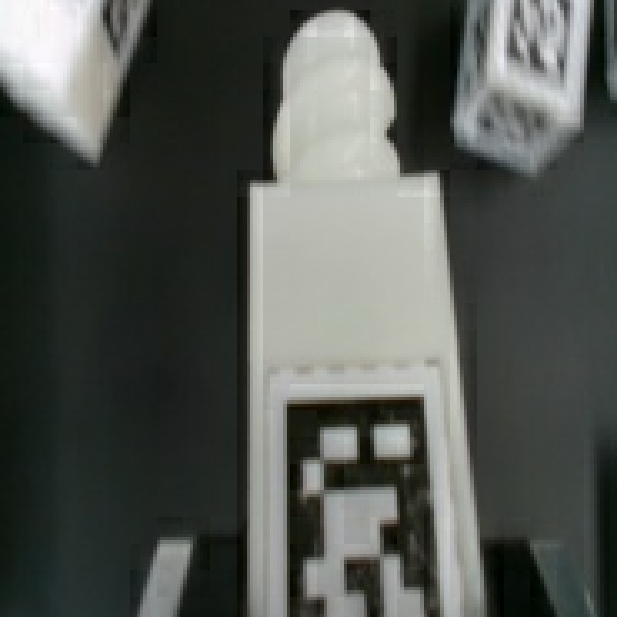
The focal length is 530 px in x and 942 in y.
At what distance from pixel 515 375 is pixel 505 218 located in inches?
1.24

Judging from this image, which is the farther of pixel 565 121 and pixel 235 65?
pixel 235 65

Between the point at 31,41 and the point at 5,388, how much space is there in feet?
0.202

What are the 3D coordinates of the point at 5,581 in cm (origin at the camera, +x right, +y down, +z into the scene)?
(-9.1, 4.6, 16.1)

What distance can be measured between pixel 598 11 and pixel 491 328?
8.4 cm

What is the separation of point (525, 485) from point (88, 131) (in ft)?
0.509

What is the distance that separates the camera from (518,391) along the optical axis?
0.584 ft

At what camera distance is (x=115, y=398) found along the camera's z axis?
0.170 m

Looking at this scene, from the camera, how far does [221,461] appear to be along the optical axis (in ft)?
0.556

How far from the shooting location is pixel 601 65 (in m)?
0.195

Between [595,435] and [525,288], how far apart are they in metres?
0.036

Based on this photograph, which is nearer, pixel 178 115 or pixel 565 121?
pixel 565 121

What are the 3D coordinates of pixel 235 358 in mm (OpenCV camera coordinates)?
(-24, 9, 174)

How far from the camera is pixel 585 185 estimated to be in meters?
0.189

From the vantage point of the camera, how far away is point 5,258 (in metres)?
0.173

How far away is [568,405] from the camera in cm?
17.8

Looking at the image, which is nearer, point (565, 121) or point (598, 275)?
point (565, 121)

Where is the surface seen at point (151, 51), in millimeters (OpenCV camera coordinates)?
(-54, -50, 185)

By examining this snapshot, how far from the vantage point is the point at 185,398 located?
171 mm

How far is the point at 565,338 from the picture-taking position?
0.594ft

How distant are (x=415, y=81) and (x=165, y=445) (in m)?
0.112
